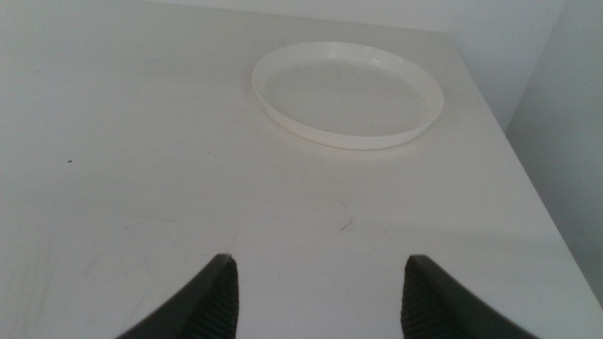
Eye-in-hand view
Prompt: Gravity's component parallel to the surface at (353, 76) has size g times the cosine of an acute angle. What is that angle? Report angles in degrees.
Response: Around 89 degrees

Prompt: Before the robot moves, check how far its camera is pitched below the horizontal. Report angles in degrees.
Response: Around 40 degrees

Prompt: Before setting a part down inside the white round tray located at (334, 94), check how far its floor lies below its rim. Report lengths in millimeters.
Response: Around 16 mm

